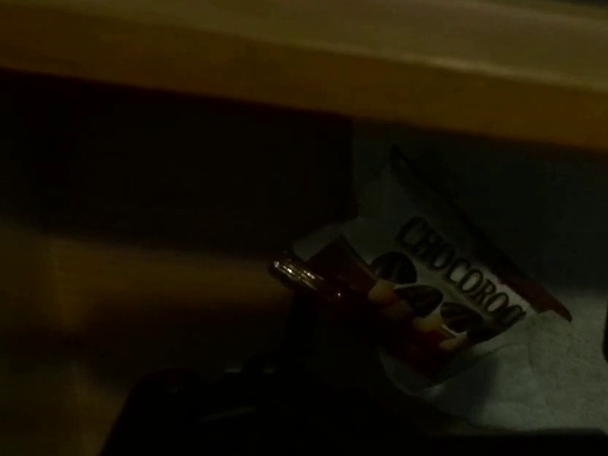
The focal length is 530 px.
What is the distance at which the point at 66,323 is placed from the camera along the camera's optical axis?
11.72 inches

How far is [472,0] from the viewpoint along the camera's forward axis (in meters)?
0.10

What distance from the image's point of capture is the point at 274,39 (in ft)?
0.27

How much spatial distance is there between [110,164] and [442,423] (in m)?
0.22

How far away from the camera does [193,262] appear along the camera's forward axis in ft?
0.88

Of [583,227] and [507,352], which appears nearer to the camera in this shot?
[583,227]

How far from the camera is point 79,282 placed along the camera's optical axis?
28.4 centimetres

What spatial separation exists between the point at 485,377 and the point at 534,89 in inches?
8.59

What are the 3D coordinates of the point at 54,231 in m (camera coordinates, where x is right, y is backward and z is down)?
(-0.118, -0.272, 0.002)

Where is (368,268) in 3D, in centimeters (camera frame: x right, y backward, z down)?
(2.8, -23.1, 1.8)

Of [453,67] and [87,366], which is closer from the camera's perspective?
[453,67]

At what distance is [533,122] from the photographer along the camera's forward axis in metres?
0.08

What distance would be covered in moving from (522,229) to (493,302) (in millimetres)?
35

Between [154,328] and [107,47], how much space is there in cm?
22.6

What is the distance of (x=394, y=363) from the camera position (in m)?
0.26

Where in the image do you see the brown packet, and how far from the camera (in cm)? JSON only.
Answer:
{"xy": [431, 297], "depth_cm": 23.0}

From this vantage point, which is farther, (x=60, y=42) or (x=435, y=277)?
(x=435, y=277)

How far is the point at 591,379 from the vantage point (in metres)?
0.26
